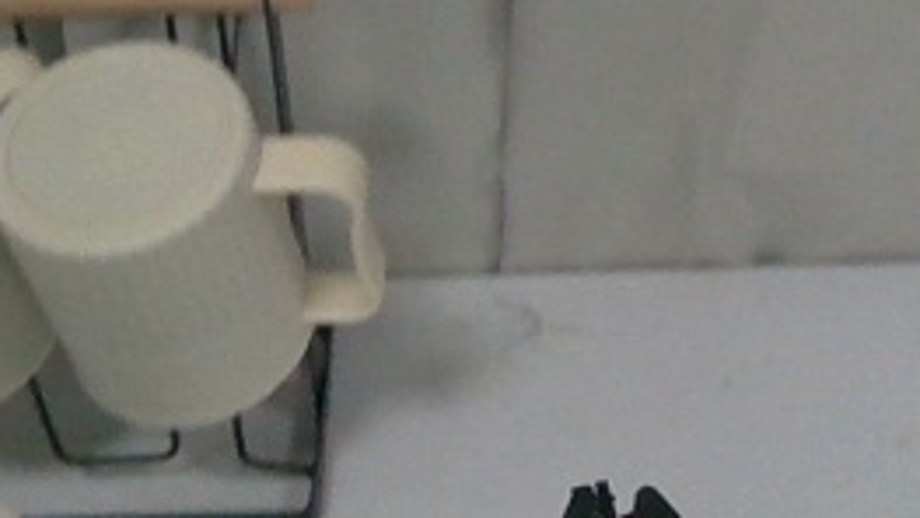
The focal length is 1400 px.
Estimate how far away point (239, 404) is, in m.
0.427
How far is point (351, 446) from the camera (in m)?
0.502
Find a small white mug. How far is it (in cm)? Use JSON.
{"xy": [138, 187], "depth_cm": 36.8}
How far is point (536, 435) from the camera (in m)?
0.505
